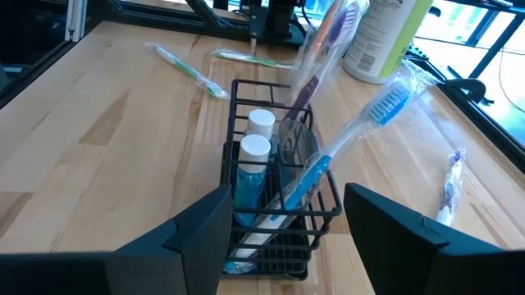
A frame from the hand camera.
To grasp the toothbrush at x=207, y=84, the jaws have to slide left.
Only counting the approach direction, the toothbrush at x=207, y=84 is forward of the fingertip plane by 0.337 m.
